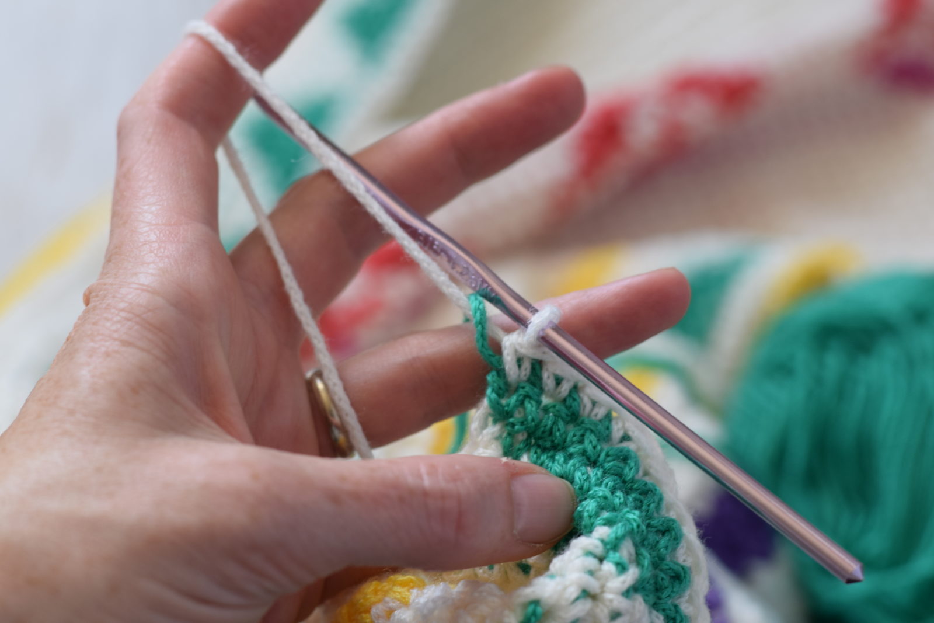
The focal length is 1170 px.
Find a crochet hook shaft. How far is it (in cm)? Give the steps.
Position in the image: (600, 373)
Endpoints: (254, 93), (861, 579)
Span in pixels = √((861 - 254)² + (579 - 93)²) = 778 px
Real span ≈ 13.5 cm
Depth = focal length · real span / span in pixels = 1170 · 13.5 / 778 = 20.3 cm
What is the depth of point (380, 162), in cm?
24.9
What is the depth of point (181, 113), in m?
0.232
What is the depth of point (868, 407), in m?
0.286
